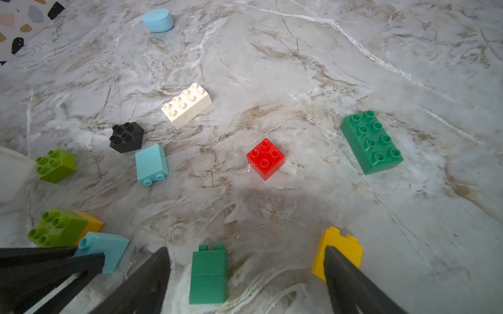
1. If someone pokes the left side of the yellow brick near [346, 244] from the camera's perspective, does it slide closer or farther with respect to the square light blue brick near [151, 158]?
farther
2. If a printer prints this photo starting from its bottom edge, which of the square light blue brick near [151, 158] or the white brick near [187, 105] gets printed first?
the square light blue brick
3. If someone behind the camera can't find the yellow brick near [346, 244], should I say check to the left or right of the square light blue brick near [151, 158]?
right
4. A robot ignoring depth compares the image sizes of the yellow brick near [346, 244] and the white brick near [187, 105]. Would it underestimate or overestimate the true size of the white brick near [187, 105] relative to the yellow brick near [346, 244]?
underestimate
5. If a lamp at the camera lit two equally pale objects, which would get more light, the white brick near [187, 105] or the yellow brick near [346, 244]?
the yellow brick
